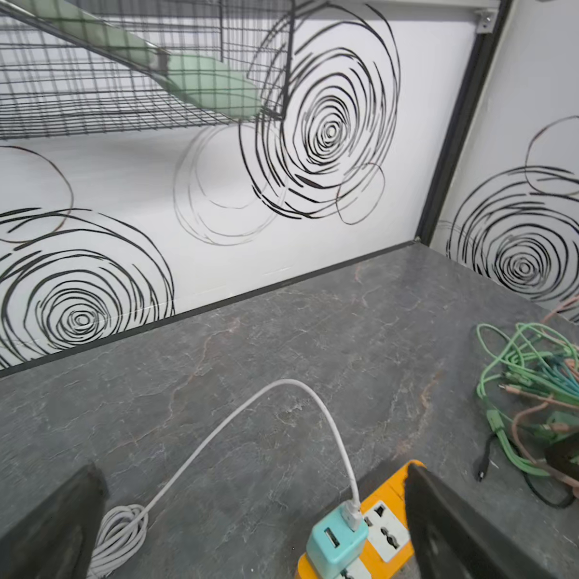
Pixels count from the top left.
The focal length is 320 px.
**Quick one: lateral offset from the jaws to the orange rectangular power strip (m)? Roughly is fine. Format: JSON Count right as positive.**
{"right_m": 0.13}

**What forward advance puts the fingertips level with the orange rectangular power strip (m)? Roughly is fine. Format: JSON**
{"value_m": 0.13}

